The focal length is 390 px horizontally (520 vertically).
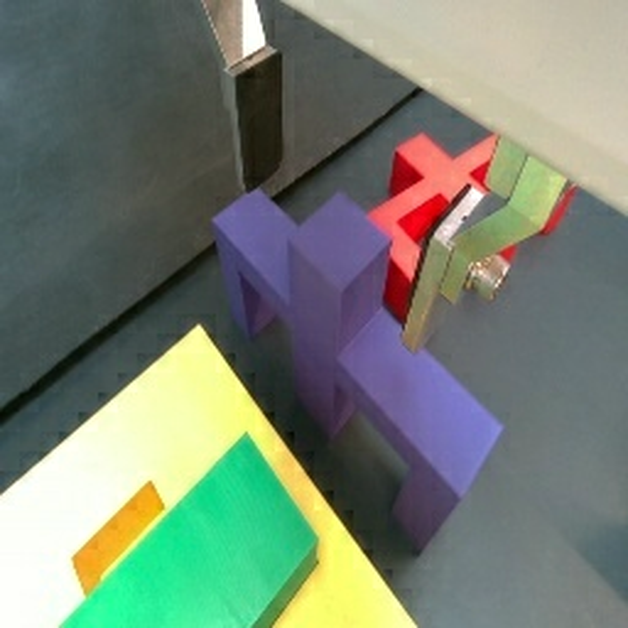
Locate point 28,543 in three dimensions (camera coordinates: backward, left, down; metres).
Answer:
(-0.142, 0.104, 0.063)

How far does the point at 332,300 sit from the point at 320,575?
0.075 metres

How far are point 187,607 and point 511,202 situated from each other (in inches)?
4.73

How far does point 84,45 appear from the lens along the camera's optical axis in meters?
0.234

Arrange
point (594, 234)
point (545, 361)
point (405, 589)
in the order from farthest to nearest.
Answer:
1. point (594, 234)
2. point (545, 361)
3. point (405, 589)

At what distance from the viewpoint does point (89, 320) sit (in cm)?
23.9

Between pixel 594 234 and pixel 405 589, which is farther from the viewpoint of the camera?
pixel 594 234

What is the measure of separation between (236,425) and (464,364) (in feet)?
0.504

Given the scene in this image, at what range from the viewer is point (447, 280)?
110mm

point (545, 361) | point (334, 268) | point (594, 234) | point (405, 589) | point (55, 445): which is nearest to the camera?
point (334, 268)

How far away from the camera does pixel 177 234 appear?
0.267 meters

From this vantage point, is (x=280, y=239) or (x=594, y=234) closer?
(x=280, y=239)

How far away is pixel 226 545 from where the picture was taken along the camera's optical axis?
11.7 centimetres

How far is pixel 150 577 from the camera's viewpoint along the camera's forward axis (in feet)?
0.369

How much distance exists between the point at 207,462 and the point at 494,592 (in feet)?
0.475

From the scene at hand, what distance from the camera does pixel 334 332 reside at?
158mm

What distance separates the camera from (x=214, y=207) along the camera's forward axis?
0.280 m

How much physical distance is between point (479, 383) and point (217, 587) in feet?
0.609

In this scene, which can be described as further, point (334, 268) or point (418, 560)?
point (418, 560)

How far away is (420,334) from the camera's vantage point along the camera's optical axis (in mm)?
129

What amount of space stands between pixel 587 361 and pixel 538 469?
0.245 feet

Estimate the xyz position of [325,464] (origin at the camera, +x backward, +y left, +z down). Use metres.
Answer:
(-0.214, -0.010, 0.062)

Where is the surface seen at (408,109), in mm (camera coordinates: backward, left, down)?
(-383, -102, -156)
